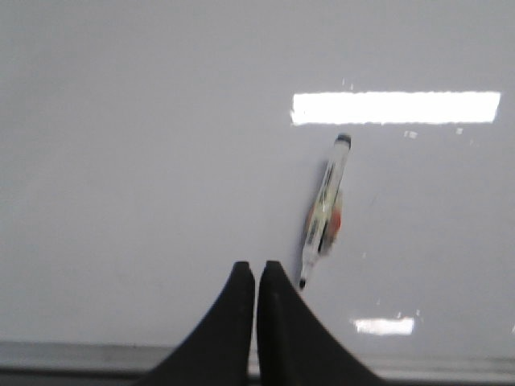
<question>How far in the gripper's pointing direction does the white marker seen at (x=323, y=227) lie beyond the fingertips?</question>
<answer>about 201 millimetres</answer>
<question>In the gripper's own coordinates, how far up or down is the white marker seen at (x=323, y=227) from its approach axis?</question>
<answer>85 millimetres down</answer>
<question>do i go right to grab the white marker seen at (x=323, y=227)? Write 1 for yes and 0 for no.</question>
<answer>1</answer>
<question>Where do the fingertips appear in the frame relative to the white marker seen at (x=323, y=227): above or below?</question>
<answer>below</answer>
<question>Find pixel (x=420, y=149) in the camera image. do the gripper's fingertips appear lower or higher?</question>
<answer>lower</answer>
